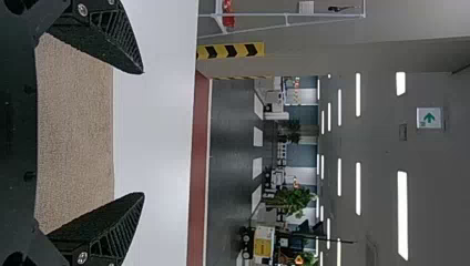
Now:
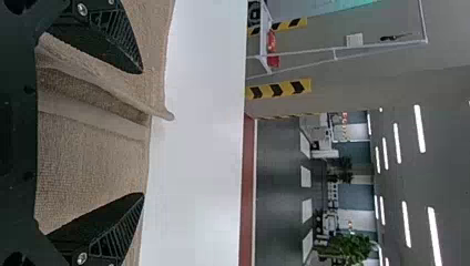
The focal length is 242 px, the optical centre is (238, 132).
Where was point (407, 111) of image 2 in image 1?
[349, 79]
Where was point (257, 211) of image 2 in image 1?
[210, 167]
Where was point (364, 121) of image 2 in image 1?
[314, 86]
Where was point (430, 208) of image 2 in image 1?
[358, 163]
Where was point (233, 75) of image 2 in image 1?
[184, 39]
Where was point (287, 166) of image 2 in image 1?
[241, 127]
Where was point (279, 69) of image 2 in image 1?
[234, 30]
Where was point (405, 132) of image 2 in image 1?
[346, 98]
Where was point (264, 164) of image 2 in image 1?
[218, 124]
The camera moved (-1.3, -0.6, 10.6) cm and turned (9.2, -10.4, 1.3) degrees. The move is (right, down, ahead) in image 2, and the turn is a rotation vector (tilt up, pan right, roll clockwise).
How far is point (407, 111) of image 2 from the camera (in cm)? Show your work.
Same point in image 1: (349, 79)
Lens distortion: small
With the camera's turn undone = (349, 79) rotated by (-9.2, 10.4, -1.3) degrees = (403, 112)
Disparity in x = 403 - 407 = -4 px, too small to triangulate
Estimated depth ~ 627.5 cm
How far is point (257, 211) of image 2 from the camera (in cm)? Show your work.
Same point in image 1: (210, 167)
Lens distortion: small
With the camera's turn undone = (210, 167) rotated by (-9.2, 10.4, -1.3) degrees = (255, 208)
Disparity in y = 208 - 211 = -3 px, too small to triangulate
Estimated depth ~ 316.7 cm
